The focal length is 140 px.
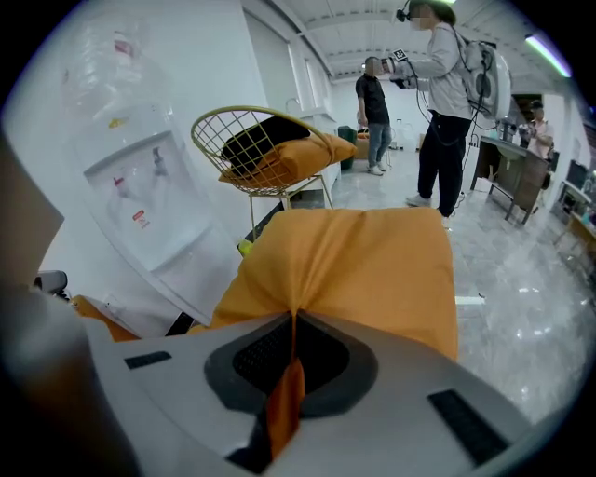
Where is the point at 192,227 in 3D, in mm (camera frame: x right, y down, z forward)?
(-310, -44, 355)

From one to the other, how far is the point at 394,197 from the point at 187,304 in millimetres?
1681

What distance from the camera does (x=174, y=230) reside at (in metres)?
0.32

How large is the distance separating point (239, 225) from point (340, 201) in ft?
3.02

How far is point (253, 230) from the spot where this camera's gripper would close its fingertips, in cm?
68.7

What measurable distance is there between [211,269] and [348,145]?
0.66 metres

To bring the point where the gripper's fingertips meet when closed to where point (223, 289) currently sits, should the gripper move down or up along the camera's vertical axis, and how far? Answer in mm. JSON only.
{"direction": "down", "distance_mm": 120}

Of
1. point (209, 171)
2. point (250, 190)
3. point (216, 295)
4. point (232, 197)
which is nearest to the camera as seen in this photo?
point (216, 295)

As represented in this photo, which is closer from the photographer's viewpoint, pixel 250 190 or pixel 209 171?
pixel 250 190

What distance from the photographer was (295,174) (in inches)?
14.14

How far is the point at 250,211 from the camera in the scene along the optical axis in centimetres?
94.1

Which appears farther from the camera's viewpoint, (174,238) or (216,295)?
(216,295)

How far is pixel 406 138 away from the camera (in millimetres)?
2913

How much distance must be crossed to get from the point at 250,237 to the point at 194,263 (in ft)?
2.04

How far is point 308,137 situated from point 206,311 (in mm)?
638

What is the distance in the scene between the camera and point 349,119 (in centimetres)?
293.8

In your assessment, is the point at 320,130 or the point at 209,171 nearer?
the point at 209,171

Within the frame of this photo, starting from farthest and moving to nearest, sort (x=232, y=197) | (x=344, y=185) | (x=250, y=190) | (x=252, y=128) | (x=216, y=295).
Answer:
1. (x=344, y=185)
2. (x=232, y=197)
3. (x=250, y=190)
4. (x=216, y=295)
5. (x=252, y=128)

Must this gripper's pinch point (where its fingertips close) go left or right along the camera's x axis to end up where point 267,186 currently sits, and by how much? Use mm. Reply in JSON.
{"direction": "left", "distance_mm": 89}

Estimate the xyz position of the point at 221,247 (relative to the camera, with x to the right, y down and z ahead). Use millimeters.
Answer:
(-263, 16, 447)

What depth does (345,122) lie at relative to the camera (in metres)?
3.02

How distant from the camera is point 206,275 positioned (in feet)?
1.32

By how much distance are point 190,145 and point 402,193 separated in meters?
1.78

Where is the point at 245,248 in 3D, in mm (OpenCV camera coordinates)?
(-296, 31, 765)

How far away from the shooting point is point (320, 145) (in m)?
0.35

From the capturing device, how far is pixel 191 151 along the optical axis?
1.640 feet

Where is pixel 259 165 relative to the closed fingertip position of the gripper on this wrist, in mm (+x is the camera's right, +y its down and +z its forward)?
(-100, -271, 250)
